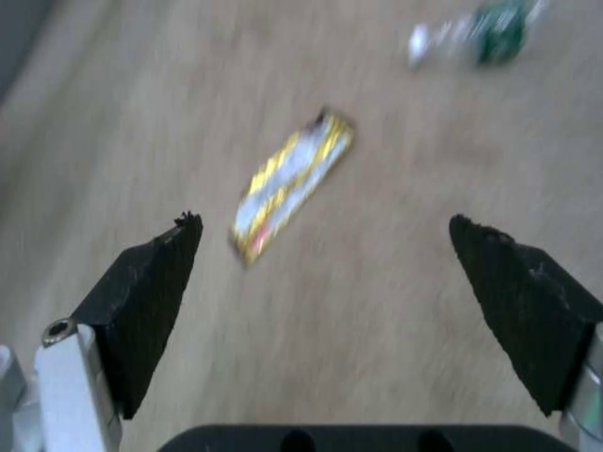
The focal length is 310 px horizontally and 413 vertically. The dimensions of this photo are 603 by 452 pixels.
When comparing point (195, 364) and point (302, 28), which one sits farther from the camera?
point (302, 28)

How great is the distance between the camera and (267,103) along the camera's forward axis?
0.491m

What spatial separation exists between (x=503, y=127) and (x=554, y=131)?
5.7 cm

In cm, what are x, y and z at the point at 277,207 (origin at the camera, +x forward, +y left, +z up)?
(41.1, 3.4, 1.9)

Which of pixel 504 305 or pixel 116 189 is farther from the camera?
pixel 116 189

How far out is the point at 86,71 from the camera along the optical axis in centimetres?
61.8

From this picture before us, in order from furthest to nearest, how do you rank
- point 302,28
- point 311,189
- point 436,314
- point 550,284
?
1. point 302,28
2. point 311,189
3. point 436,314
4. point 550,284

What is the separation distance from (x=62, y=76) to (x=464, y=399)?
2.676ft

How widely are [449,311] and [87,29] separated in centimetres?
82.9

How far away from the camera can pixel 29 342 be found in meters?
0.412

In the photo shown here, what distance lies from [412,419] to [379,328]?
0.073 meters

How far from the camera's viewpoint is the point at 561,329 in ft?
0.247

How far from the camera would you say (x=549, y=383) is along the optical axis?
3.13 inches

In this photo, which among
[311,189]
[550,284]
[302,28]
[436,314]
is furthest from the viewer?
[302,28]

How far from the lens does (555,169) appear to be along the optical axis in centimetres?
36.4

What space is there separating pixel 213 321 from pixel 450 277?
0.926ft

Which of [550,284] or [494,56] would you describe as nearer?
[550,284]

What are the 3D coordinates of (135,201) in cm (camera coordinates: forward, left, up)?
(46.7, 25.9, 2.8)

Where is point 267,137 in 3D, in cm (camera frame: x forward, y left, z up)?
(46.5, 5.4, 10.1)

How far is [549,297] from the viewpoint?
0.079 metres

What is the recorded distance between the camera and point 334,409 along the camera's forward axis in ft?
1.034

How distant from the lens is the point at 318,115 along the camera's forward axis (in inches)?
18.21

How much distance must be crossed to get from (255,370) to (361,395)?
0.119 metres
